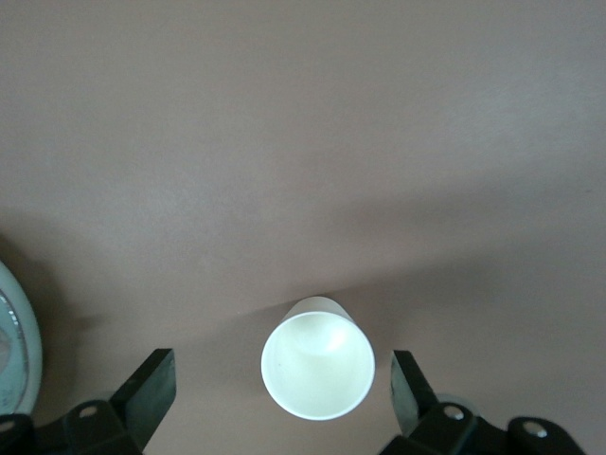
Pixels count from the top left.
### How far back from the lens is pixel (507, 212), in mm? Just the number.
320

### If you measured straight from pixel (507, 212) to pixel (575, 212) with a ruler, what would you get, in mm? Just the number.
59

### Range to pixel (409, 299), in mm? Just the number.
328

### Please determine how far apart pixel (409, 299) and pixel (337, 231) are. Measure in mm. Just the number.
88

